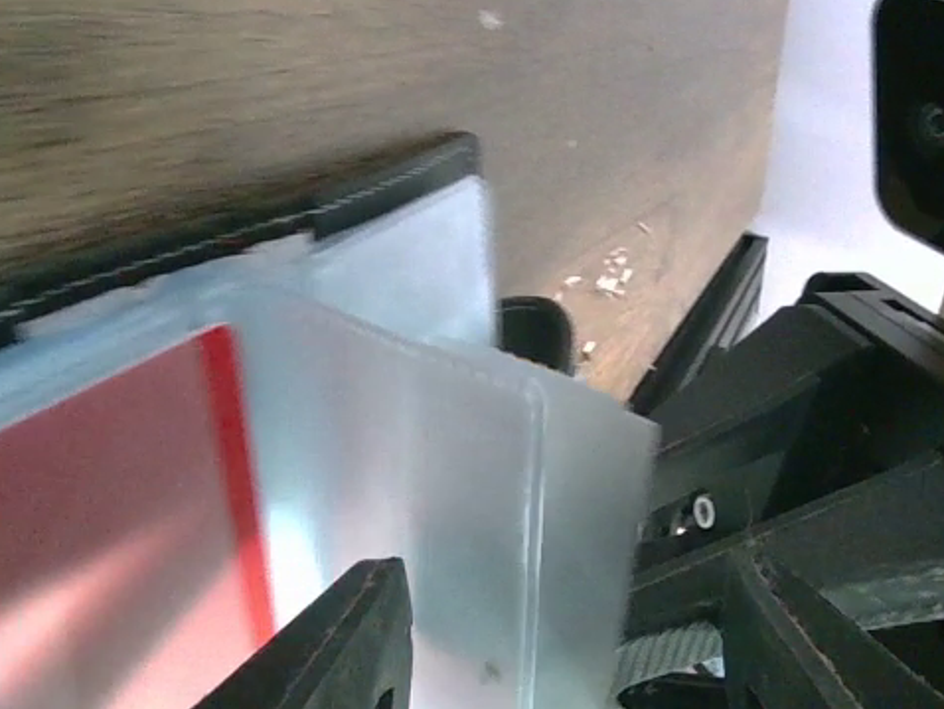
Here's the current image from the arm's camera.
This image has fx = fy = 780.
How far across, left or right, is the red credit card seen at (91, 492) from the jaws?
left by 5 centimetres
